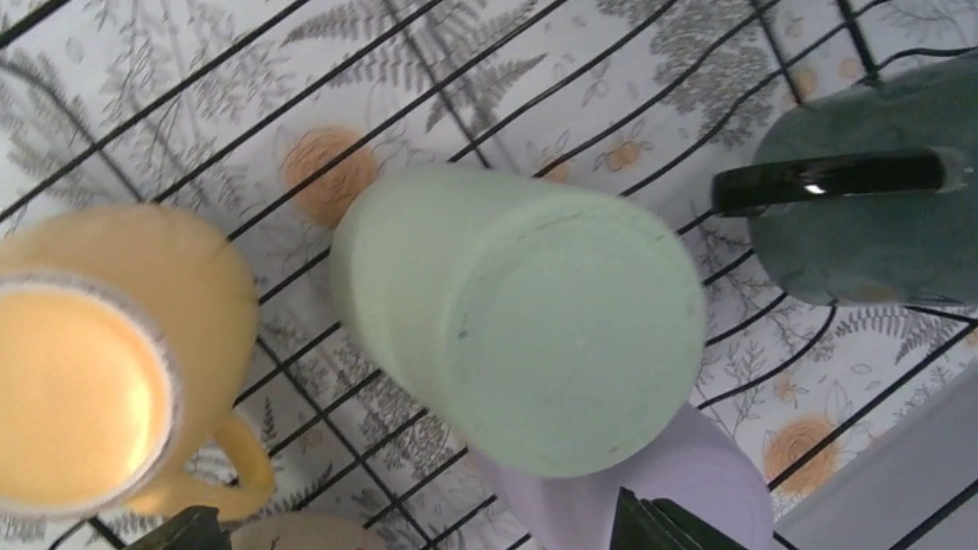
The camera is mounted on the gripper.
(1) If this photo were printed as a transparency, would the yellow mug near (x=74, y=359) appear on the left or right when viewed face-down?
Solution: right
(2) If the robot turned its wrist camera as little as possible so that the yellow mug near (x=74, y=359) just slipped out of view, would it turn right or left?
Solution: right
